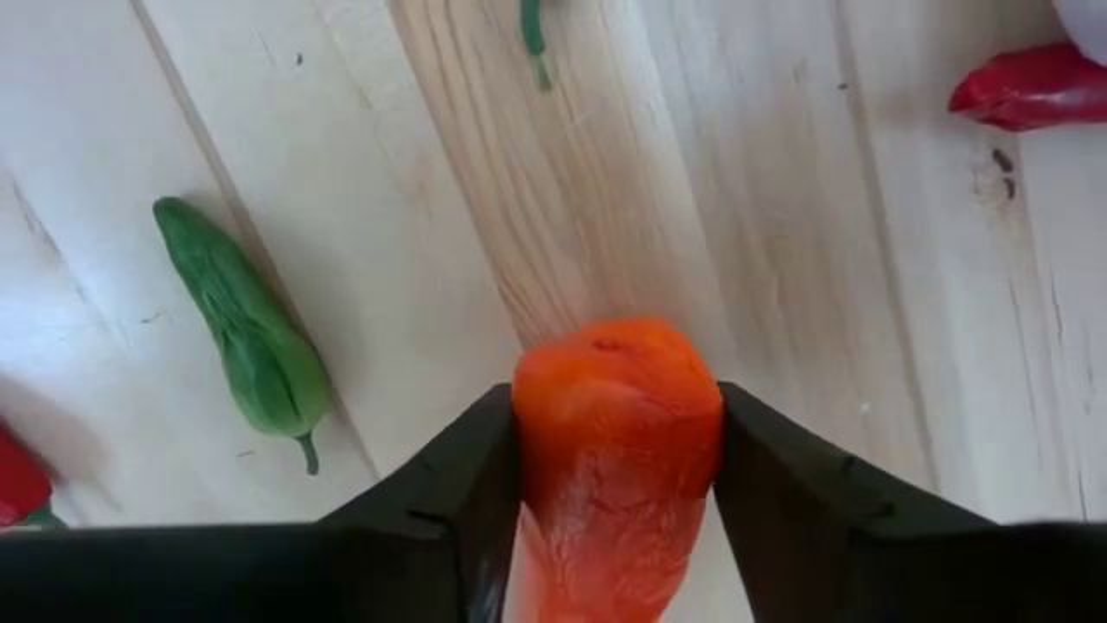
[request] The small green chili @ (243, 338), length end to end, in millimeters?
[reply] 63
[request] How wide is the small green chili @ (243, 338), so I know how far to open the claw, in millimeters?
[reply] 15
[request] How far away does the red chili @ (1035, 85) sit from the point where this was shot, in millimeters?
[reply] 93
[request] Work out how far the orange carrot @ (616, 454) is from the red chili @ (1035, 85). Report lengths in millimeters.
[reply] 93
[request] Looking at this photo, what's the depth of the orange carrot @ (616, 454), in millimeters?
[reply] 87
